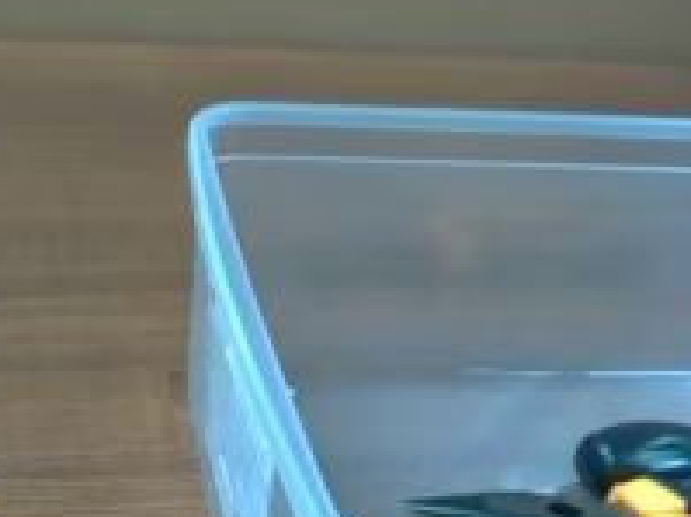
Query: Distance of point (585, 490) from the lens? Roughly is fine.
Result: 37cm from the camera.
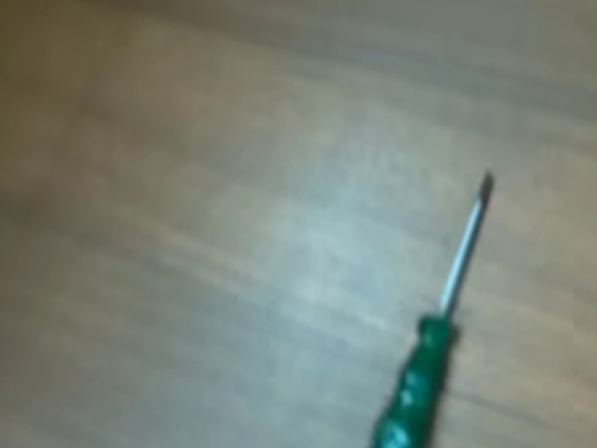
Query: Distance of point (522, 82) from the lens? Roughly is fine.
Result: 36cm from the camera.
